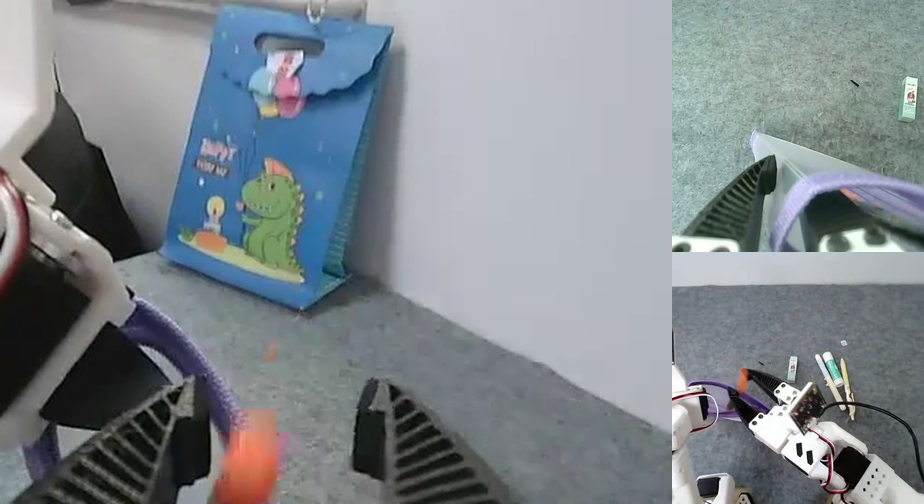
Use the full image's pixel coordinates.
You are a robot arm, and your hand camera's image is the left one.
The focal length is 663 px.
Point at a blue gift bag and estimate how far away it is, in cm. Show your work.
Position in the image: (275, 158)
Opposite edges: (247, 290), (308, 20)
Apparent size = √((308 − 247)² + (290 − 20)²) = 277 px
Physical size ≈ 24.1 cm
Distance = focal length × physical size / apparent size = 663 × 24.1 / 277 = 57.7 cm
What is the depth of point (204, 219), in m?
0.64
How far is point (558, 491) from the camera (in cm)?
39.8
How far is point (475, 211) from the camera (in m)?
0.53
